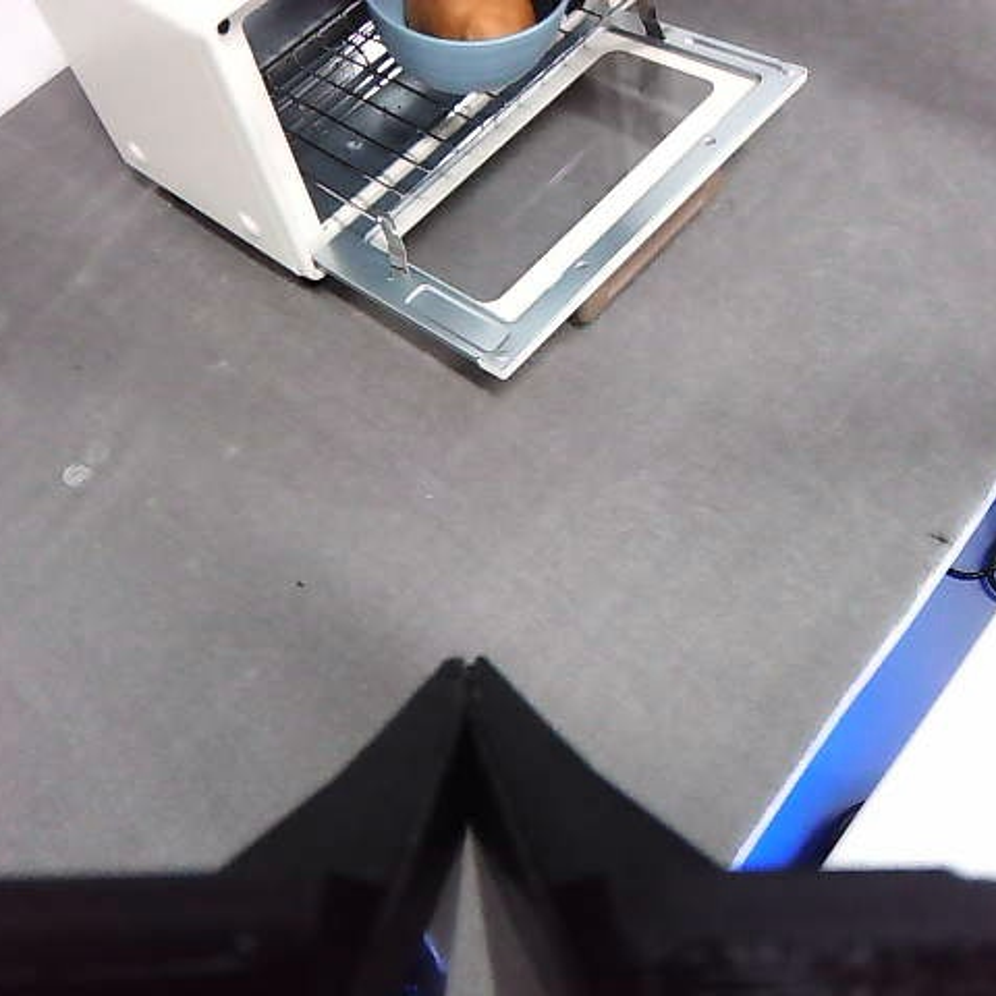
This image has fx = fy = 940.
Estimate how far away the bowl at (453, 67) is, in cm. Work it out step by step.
Actual size ≈ 9.6 cm
Edge pixels: (386, 47), (548, 47)
Size in pixels = 548 - 386 = 162 px
Depth = focal length * actual size / size in pixels = 940 * 9.6 / 162 = 55.7 cm
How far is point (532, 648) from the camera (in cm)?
47.4
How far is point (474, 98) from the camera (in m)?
0.619
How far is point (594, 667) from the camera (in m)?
0.463
